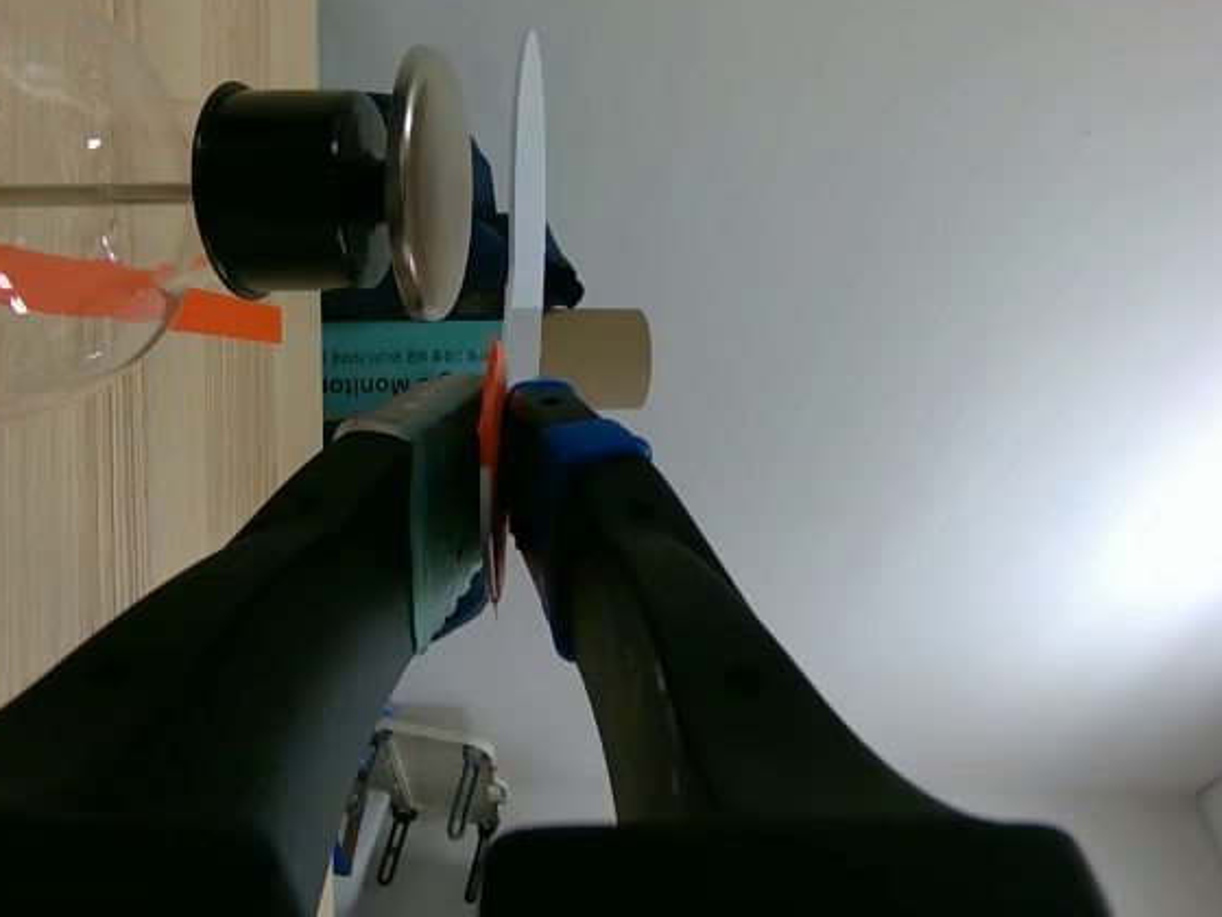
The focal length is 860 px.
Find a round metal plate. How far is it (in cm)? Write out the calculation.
Location: (428, 132)
Opposite edges: (423, 317), (435, 51)
Apparent size = sqrt((435 - 423)^2 + (317 - 51)^2) = 266 px
Real size ≈ 4.7 cm
Distance from the camera = focal length * real size / apparent size = 860 * 4.7 / 266 = 15.2 cm
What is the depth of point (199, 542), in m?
0.373
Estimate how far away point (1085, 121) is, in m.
1.008
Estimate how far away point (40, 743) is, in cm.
5.7
